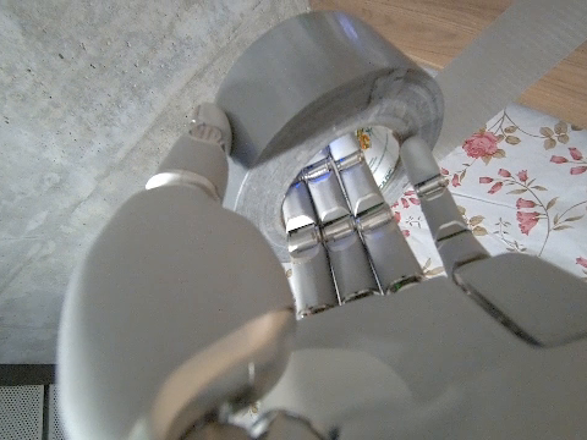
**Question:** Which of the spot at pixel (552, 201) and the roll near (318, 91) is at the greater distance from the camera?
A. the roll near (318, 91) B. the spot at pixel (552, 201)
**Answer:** B. the spot at pixel (552, 201)

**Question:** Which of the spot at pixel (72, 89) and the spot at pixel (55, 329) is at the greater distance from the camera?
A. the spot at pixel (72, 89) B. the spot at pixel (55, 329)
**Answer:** B. the spot at pixel (55, 329)

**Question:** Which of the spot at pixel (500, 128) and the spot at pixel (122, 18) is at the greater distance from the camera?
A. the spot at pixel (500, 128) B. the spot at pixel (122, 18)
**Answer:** B. the spot at pixel (122, 18)

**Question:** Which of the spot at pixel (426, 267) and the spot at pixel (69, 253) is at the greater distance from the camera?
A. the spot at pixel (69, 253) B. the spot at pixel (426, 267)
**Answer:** A. the spot at pixel (69, 253)

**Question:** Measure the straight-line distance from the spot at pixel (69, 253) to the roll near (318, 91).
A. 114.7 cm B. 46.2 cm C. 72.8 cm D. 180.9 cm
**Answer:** A. 114.7 cm

